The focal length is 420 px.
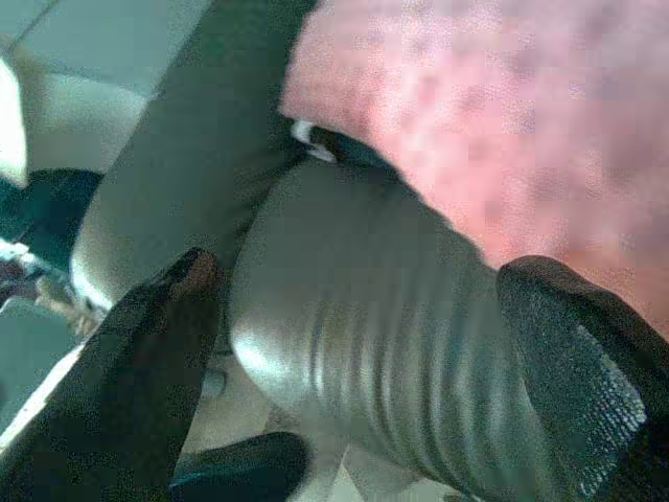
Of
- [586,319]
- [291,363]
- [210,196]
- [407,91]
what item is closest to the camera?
[586,319]

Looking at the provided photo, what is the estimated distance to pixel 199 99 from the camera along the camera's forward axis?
17.18 inches

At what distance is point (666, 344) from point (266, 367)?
0.292 metres

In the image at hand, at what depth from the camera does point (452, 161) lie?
0.183 metres

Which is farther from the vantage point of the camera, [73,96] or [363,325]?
[73,96]

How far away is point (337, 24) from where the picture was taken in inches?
9.89

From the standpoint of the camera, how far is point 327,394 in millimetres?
271

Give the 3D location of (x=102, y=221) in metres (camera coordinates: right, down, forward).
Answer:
(-0.236, -0.027, 0.427)

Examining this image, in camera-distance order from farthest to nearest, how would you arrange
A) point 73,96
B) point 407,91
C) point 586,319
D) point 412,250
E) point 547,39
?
point 73,96
point 412,250
point 407,91
point 547,39
point 586,319

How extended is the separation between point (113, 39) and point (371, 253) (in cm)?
42.9

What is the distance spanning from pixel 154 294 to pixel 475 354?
158mm

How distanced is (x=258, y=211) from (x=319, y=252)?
0.128m

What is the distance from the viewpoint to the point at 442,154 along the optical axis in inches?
7.35

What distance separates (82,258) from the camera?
0.423m

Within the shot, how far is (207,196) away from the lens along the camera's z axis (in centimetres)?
40.9

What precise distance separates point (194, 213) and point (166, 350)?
352mm

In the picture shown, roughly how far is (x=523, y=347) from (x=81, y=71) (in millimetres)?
536

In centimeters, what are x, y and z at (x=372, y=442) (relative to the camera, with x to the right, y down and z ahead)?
(2.3, 12.0, 25.9)

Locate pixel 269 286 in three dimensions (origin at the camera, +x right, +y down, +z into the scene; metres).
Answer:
(-0.053, 0.031, 0.342)

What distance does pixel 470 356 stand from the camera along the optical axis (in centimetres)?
19.5

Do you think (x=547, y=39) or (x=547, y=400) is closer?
(x=547, y=400)

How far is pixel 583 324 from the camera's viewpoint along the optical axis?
2.75 inches

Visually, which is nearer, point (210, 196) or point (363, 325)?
point (363, 325)
